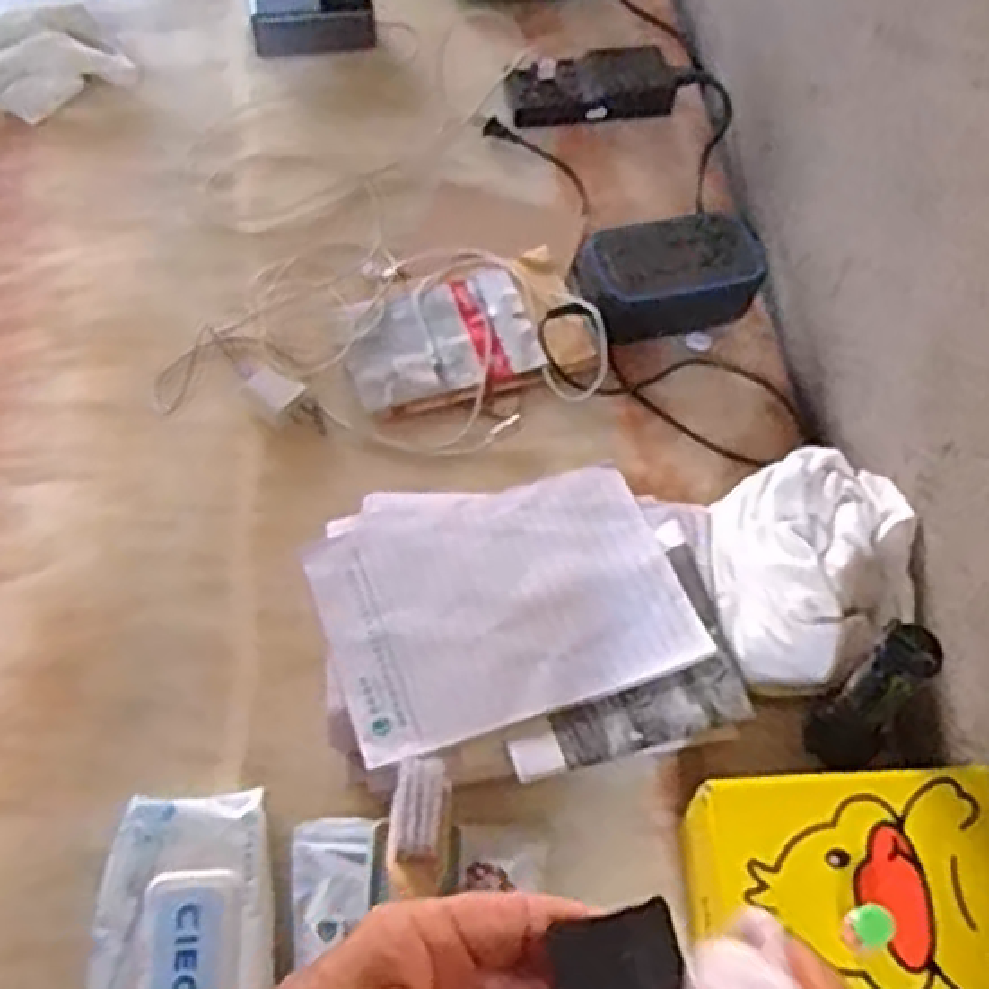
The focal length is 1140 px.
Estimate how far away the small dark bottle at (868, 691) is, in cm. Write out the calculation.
Edge pixels: (937, 638), (814, 763)
Real size ≈ 11.8 cm
Size in pixels = √((937 − 814)² + (763 − 638)²) = 175 px
Distance from the camera = focal length × real size / size in pixels = 1140 × 11.8 / 175 = 76.9 cm
